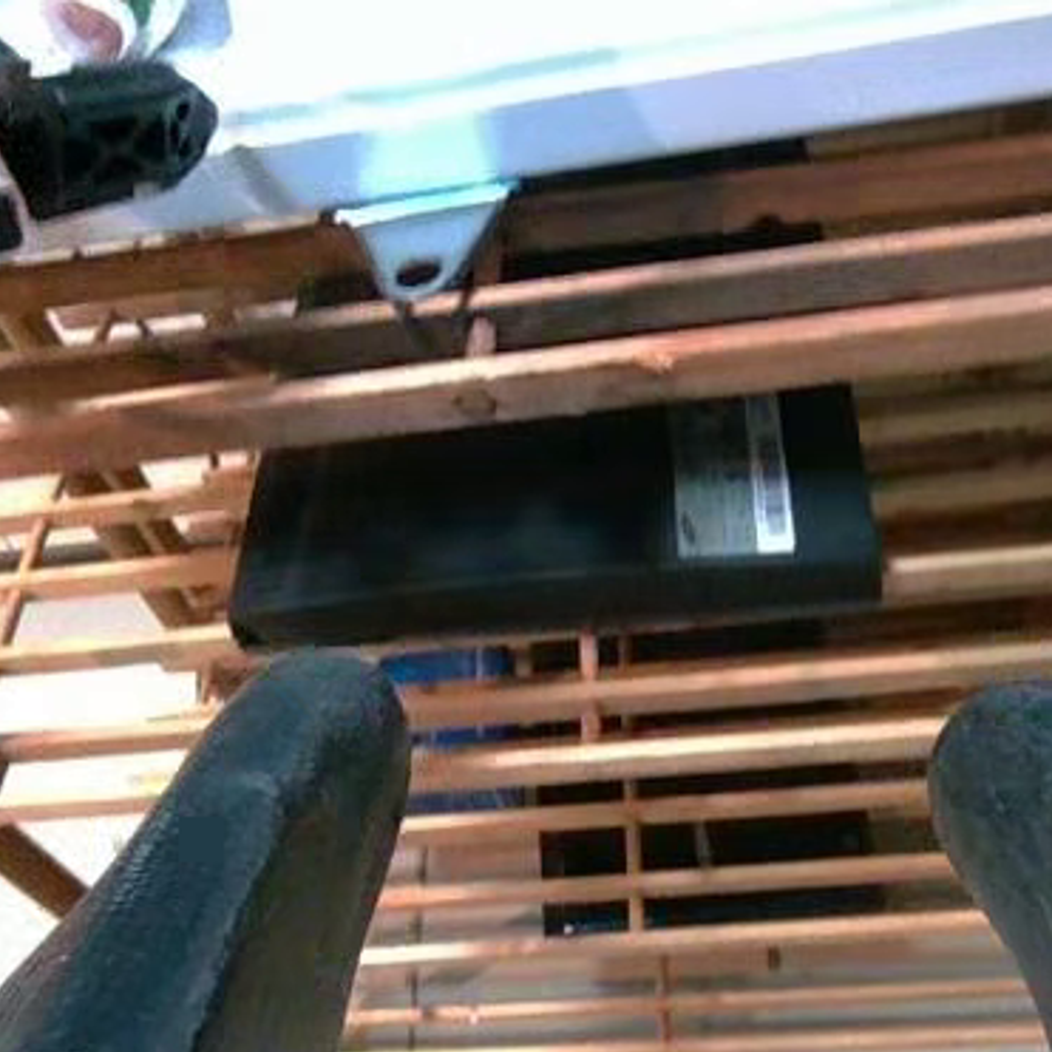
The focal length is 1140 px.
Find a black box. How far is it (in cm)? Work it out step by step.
Location: (557, 511)
Opposite edges: (235, 567), (872, 496)
Size in the image = √((872 − 235)² + (567 − 496)²) = 641 px
Real size ≈ 25.8 cm
Distance = focal length × real size / size in the image = 1140 × 25.8 / 641 = 45.9 cm
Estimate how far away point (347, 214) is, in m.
0.305
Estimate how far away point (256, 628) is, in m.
0.460
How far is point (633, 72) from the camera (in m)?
0.273
